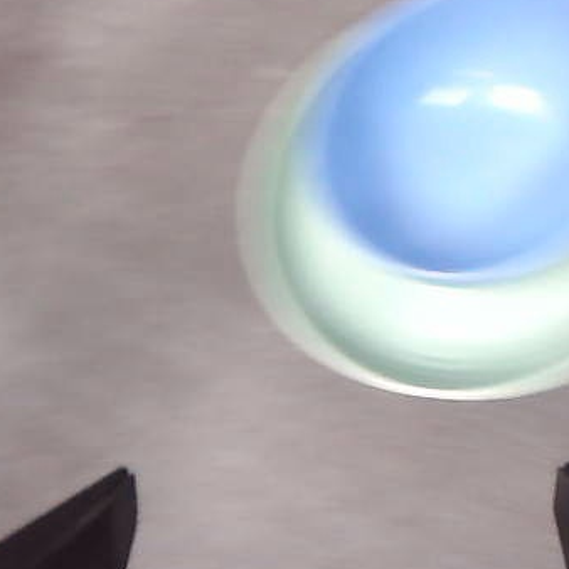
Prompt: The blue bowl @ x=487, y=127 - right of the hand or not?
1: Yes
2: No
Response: 1: Yes

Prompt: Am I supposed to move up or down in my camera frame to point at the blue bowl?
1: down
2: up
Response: 2: up

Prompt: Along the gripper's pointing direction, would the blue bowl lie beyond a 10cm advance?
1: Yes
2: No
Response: 1: Yes

